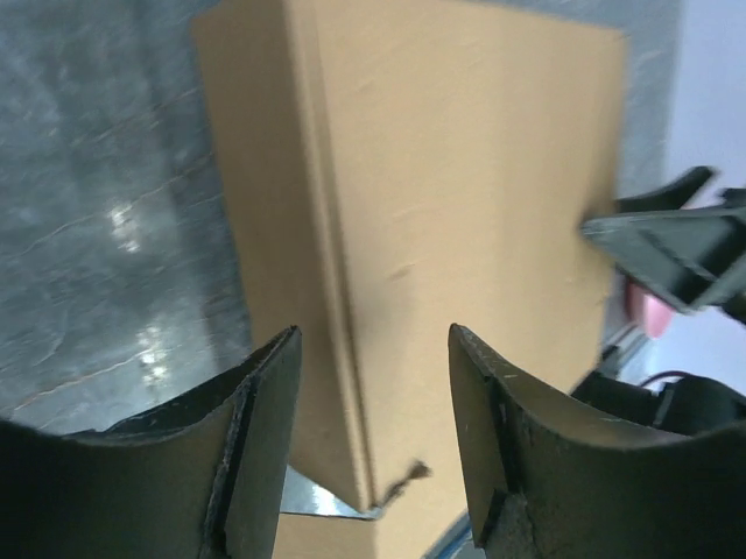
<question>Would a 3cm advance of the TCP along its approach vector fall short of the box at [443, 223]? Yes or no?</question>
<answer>yes</answer>
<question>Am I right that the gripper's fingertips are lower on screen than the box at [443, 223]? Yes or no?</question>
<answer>yes</answer>
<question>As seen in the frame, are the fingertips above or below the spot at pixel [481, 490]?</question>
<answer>above</answer>
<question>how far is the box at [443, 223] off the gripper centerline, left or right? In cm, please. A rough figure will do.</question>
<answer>right by 3</answer>
